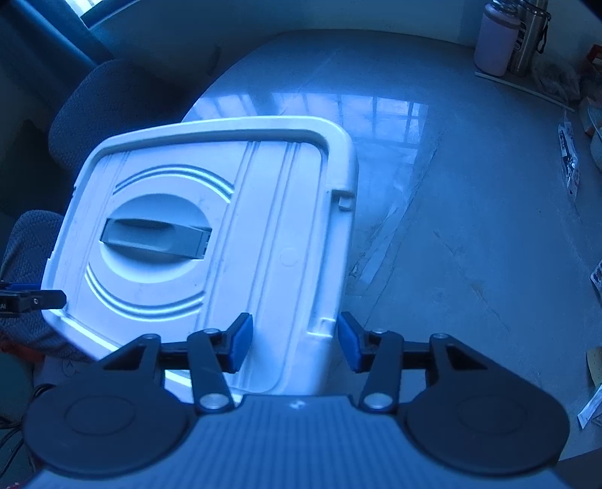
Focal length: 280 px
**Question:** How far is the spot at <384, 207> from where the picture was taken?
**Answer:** 35.8 cm

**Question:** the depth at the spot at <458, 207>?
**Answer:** 33.7 cm

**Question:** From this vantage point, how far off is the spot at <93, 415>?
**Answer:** 3.9 cm

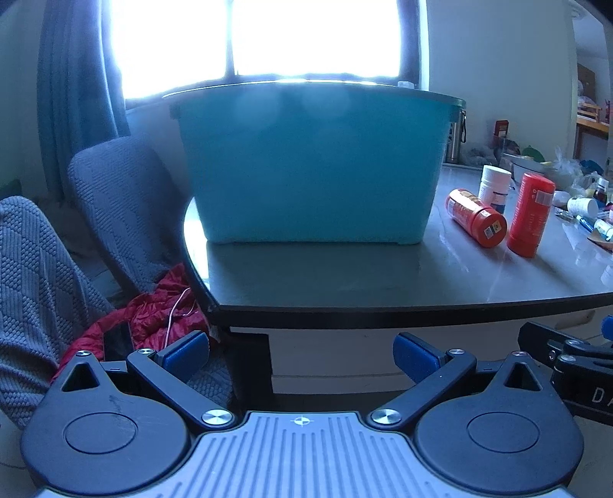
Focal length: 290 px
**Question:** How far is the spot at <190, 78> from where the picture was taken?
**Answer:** 92.2 cm

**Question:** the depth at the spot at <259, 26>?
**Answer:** 84.5 cm

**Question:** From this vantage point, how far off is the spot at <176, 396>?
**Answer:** 6.7 cm

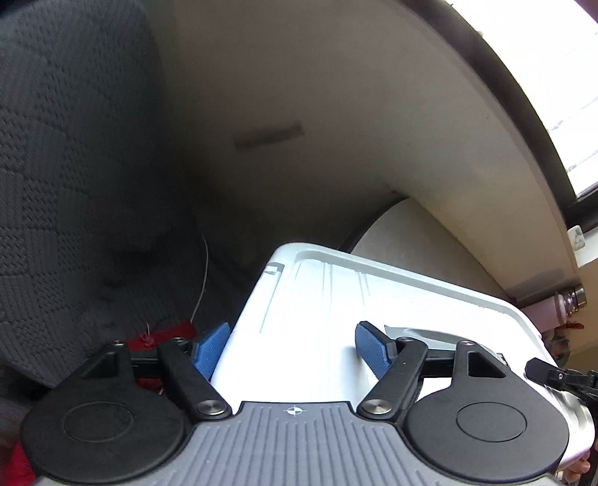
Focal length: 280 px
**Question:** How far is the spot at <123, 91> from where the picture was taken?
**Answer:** 25.0 cm

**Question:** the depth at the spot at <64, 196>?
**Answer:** 23.6 cm

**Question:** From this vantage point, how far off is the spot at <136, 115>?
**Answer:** 29.4 cm

